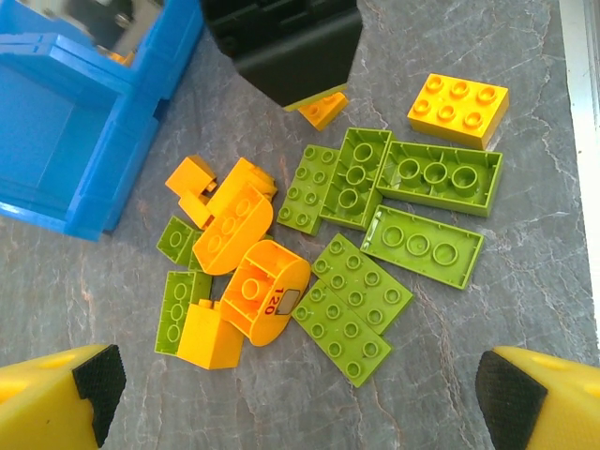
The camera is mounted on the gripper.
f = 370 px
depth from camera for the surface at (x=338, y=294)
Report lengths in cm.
approx. 23.5 cm
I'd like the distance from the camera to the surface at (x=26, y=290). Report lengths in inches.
approx. 17.8 in
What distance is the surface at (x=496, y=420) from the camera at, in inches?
approx. 3.4 in
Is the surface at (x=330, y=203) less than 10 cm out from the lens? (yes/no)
no
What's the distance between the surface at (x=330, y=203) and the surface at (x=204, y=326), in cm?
approx. 12.1 cm
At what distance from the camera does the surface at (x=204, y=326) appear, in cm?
approx. 25.4 cm
